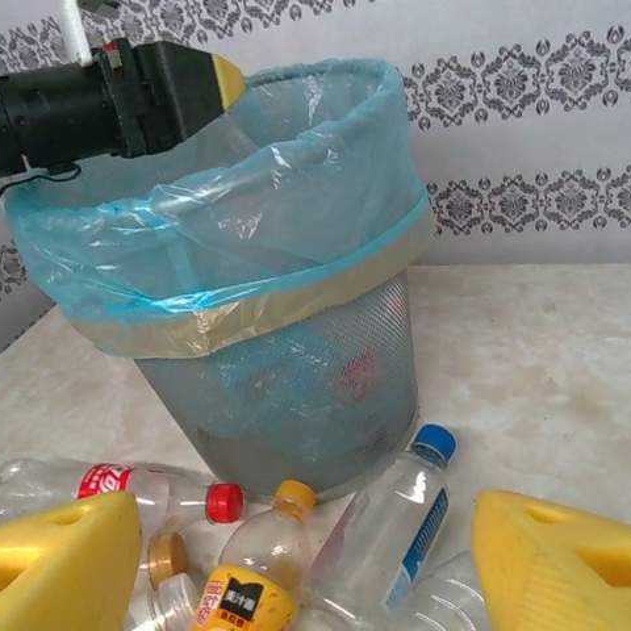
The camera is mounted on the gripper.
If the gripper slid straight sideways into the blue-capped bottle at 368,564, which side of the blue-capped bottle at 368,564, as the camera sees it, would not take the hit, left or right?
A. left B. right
B
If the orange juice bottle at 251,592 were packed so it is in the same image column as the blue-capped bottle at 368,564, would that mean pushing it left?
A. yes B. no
B
